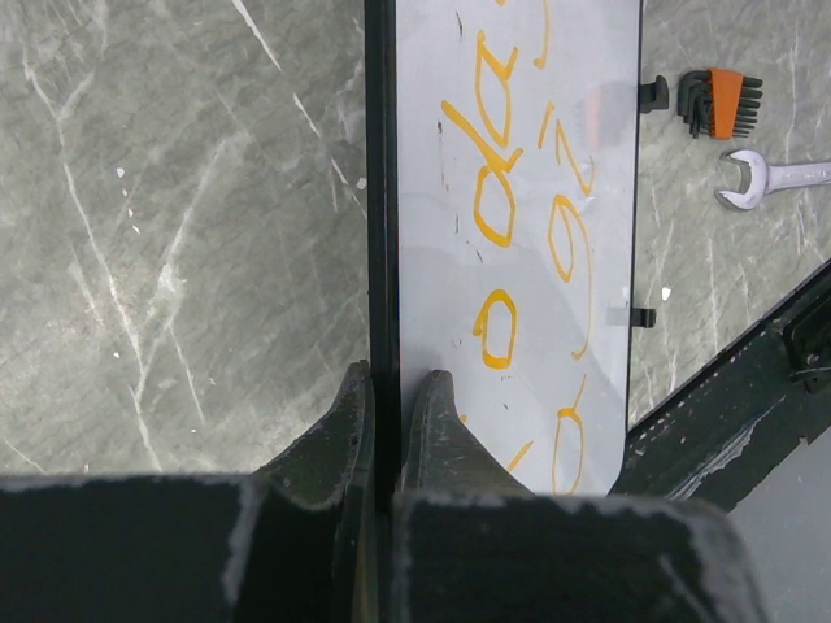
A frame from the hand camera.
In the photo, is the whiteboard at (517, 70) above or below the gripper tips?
above
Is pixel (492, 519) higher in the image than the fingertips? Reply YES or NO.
NO
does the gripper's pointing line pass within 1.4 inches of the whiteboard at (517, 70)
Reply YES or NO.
NO
